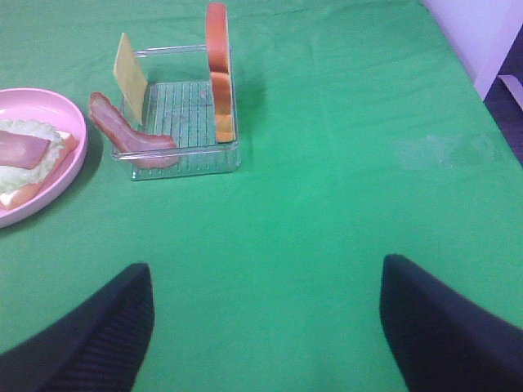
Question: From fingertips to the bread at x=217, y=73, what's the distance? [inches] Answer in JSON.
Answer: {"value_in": 13}

